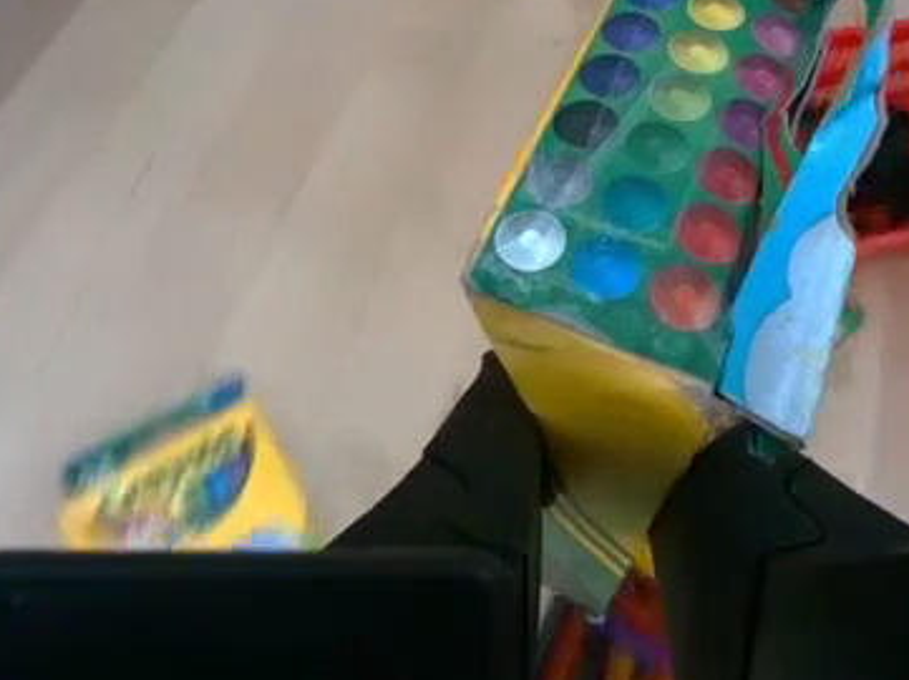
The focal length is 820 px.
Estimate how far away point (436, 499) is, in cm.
6.7
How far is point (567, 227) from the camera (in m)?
0.085
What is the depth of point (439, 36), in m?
0.420
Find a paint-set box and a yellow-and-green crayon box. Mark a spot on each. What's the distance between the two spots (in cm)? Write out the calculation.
Paint-set box: at (625, 303), depth ≈ 8.0 cm
Yellow-and-green crayon box: at (182, 484), depth ≈ 28.9 cm
Difference in the image plane ≈ 14.7 cm
Depth difference = 28.9 - 8.0 = 20.9 cm
Straight-line distance = √(difference in the image plane² + depth difference²) = √(14.7² + 20.9²) = 25.6 cm
